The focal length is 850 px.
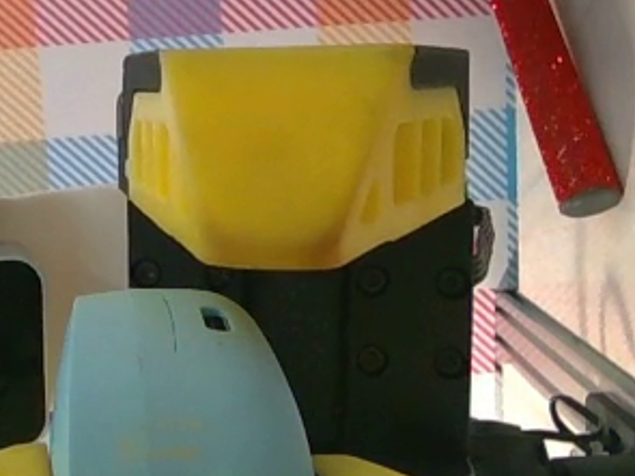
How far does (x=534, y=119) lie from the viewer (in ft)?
2.04

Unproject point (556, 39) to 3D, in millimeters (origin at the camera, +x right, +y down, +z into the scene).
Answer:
(169, -143, 632)

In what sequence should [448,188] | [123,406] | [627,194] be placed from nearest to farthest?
[123,406] → [448,188] → [627,194]

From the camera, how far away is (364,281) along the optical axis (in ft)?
0.55

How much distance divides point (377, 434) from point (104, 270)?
0.217ft

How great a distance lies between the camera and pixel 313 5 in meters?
0.78

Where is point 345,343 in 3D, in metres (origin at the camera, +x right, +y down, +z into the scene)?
(0.005, 0.021, 0.171)

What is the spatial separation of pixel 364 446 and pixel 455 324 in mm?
29

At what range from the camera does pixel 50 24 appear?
29.65 inches

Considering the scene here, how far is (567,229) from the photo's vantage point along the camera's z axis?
68.5cm

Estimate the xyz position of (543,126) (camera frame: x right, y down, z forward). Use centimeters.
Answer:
(15.4, -7.9, 61.7)

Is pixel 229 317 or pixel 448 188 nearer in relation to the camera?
pixel 229 317

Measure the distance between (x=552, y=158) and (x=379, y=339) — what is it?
1.529 ft

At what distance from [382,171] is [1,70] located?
735mm

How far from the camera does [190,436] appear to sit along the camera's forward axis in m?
0.08

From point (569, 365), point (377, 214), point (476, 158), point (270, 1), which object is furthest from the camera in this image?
point (476, 158)

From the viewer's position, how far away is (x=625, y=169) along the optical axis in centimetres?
58.7

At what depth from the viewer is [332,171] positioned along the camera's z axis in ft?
0.33

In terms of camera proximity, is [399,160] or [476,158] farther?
[476,158]

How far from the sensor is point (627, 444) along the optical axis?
0.60 meters

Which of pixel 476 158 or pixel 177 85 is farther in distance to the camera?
pixel 476 158

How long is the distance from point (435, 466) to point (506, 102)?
69.3cm

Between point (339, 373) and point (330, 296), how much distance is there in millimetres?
15
